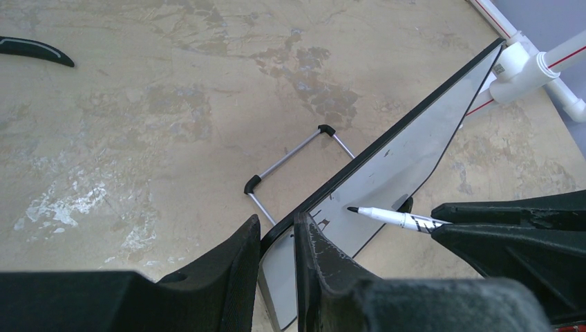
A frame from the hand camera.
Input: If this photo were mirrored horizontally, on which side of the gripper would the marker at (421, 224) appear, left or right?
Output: left
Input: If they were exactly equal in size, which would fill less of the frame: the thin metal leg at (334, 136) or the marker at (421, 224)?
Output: the thin metal leg
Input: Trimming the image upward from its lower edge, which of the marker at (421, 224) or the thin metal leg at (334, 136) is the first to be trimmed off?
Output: the marker
